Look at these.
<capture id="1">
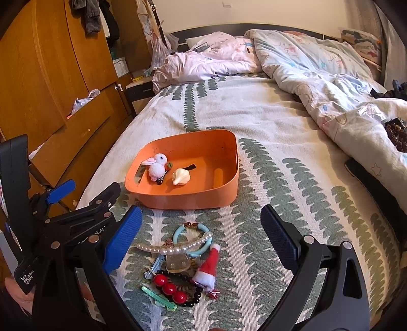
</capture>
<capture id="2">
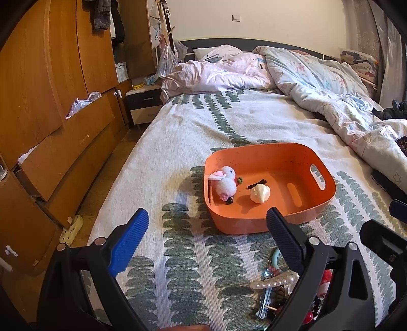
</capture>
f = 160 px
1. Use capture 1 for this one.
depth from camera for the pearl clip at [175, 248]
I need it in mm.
185
